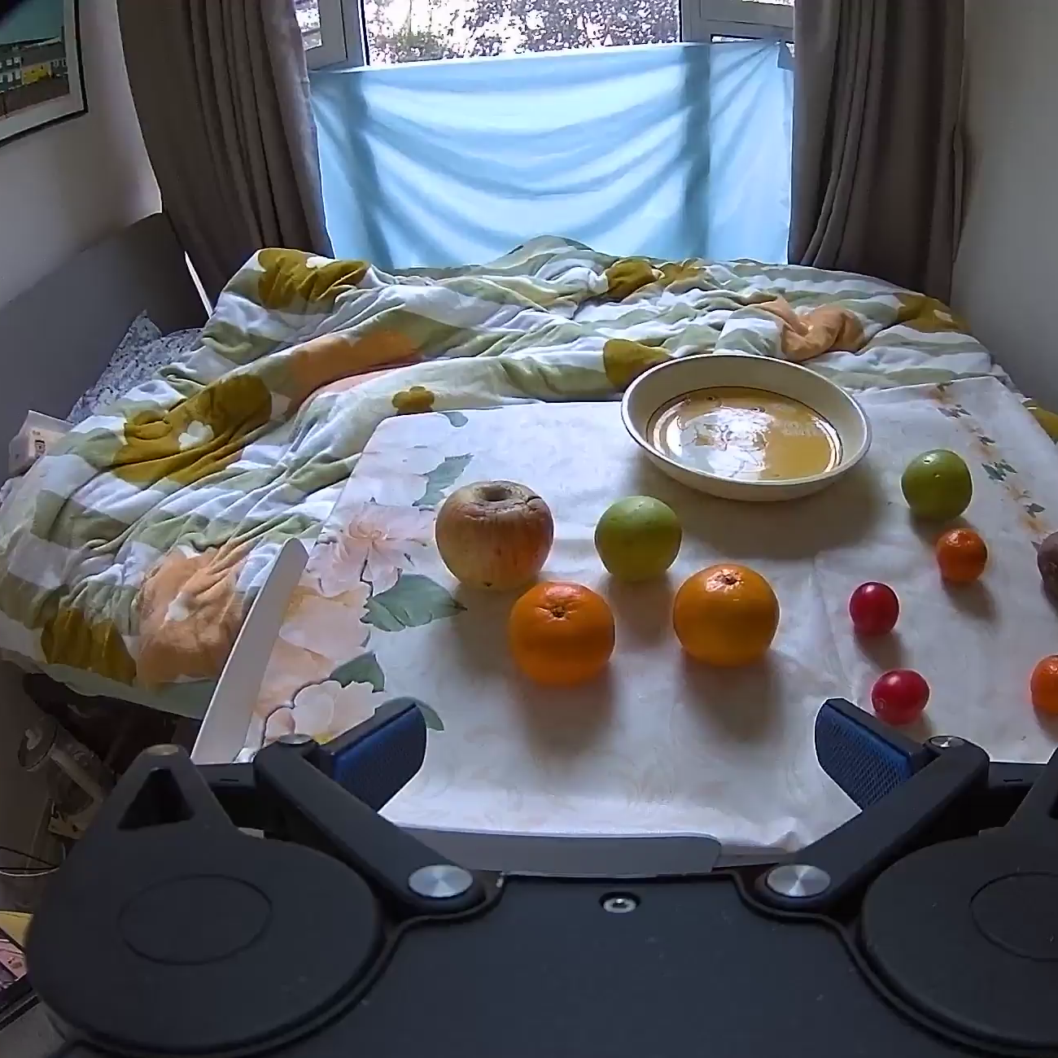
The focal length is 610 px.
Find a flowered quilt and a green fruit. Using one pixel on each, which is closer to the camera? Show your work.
Flowered quilt: pixel (128, 556), depth ≈ 67.3 cm
Green fruit: pixel (640, 534), depth ≈ 34.9 cm
Depths: 34.9 < 67.3
Answer: green fruit
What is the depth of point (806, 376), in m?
0.50
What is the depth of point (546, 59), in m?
1.12
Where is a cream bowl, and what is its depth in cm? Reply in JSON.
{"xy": [680, 376], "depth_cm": 51.3}
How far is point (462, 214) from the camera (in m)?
1.42
